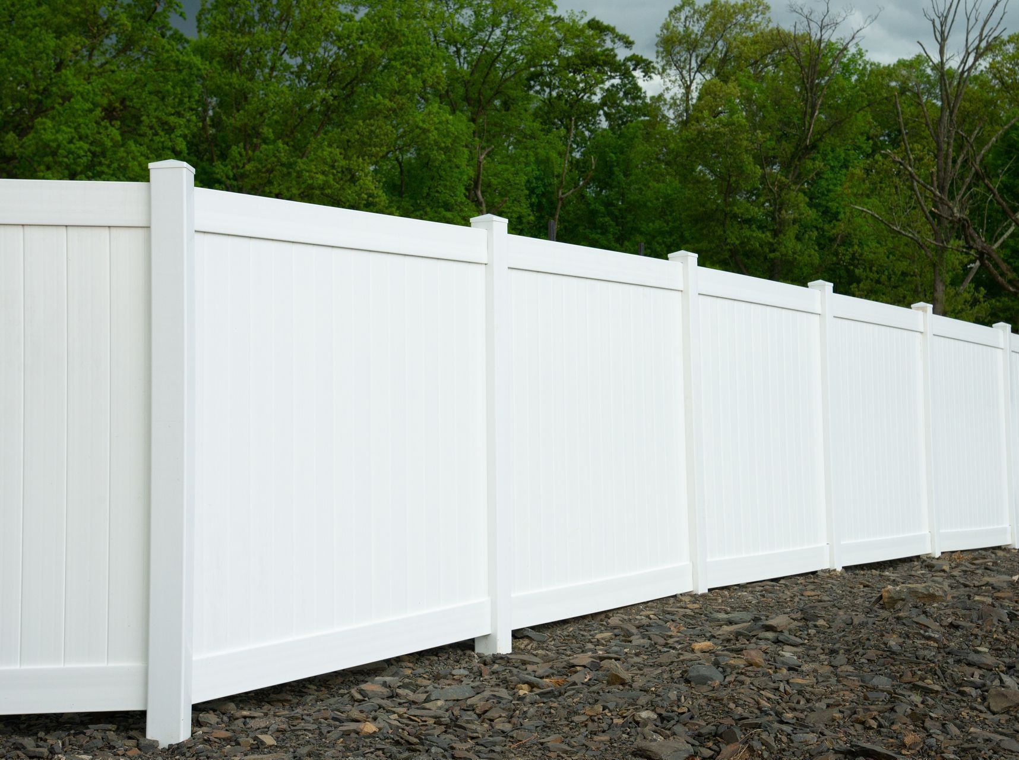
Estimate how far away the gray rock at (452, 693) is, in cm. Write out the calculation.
Edges: (429, 696), (475, 692)
Real span ≈ 19.7 cm
Span in pixels = √((475 - 429)² + (696 - 692)²) = 46 px
Focal length ≈ 910 px
Distance = focal length · real span / span in pixels = 910 · 19.7 / 46 = 389.7 cm
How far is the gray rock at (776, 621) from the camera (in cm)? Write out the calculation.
Edges: (762, 627), (793, 620)
Real span ≈ 17.2 cm
Span in pixels = √((793 - 762)² + (627 - 620)²) = 32 px
Distance = focal length · real span / span in pixels = 910 · 17.2 / 32 = 489.1 cm
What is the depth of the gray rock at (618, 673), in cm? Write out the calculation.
Edges: (606, 677), (631, 678)
Real span ≈ 11.3 cm
Span in pixels = √((631 - 606)² + (678 - 677)²) = 25 px
Distance = focal length · real span / span in pixels = 910 · 11.3 / 25 = 411.3 cm
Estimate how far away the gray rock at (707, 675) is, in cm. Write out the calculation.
Edges: (686, 675), (723, 675)
Real span ≈ 16.2 cm
Span in pixels = 723 - 686 = 37 px
Distance = focal length · real span / span in pixels = 910 · 16.2 / 37 = 398.4 cm
